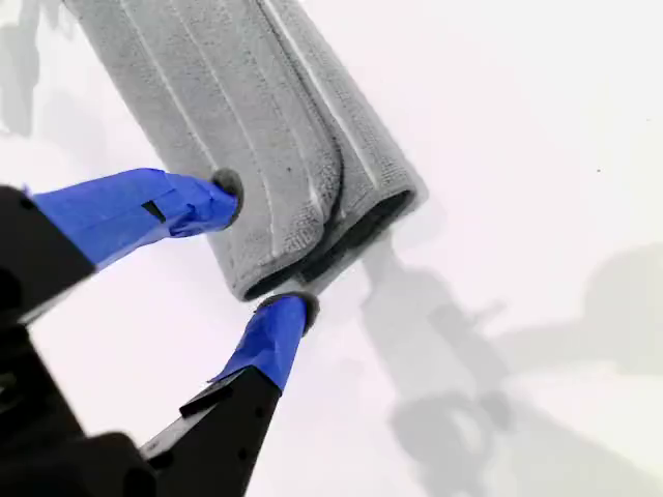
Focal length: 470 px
Does the spot at <473, 284> sit beyond the 12in mark from the camera? Answer: No.
Tell me the distance from the camera to the spot at <548, 17>. Use inches. Number only. Answer: 5.9
Along the viewing direction, how far away is the spot at <547, 194> (inches)? Number only. Answer: 6.1
